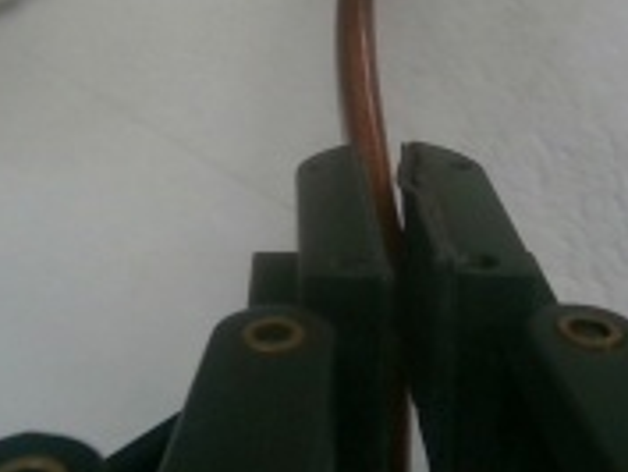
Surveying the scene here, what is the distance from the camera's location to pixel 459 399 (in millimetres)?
80

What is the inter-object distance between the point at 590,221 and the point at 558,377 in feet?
0.308

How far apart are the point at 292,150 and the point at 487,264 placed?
0.097m

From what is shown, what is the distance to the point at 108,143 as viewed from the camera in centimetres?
18.3

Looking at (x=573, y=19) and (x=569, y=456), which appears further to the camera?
(x=573, y=19)

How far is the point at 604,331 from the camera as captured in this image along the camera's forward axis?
0.239 ft

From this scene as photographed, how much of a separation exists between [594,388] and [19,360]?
0.145 meters

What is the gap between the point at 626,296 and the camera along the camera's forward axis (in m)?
0.149

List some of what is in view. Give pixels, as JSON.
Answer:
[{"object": "handle", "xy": [367, 44]}]

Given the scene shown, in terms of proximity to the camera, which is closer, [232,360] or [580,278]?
[232,360]

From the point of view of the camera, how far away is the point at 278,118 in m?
0.173

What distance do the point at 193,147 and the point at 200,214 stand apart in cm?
1.6

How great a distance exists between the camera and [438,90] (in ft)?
0.542

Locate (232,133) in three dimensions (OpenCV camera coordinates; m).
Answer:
(-0.019, -0.024, 0.175)

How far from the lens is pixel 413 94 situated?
167mm

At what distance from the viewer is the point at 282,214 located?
0.169 metres

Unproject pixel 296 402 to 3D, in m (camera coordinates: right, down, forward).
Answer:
(-0.001, 0.013, 0.064)

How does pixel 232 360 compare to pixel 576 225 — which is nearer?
pixel 232 360
